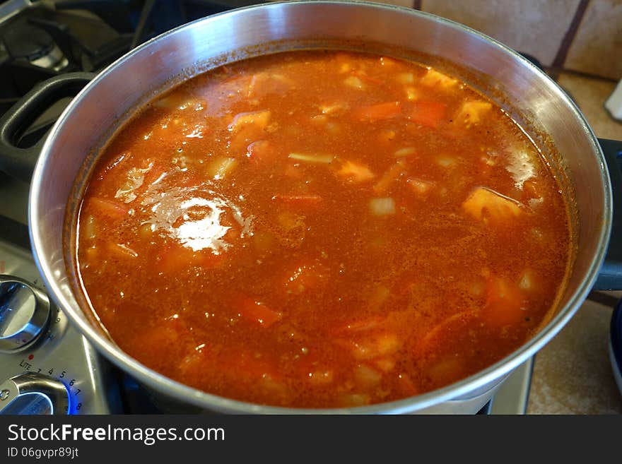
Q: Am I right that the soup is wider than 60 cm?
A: no
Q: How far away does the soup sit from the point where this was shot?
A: 40.1 cm
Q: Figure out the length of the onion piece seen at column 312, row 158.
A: 2.6 cm
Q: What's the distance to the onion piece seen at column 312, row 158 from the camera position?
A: 43.3 cm
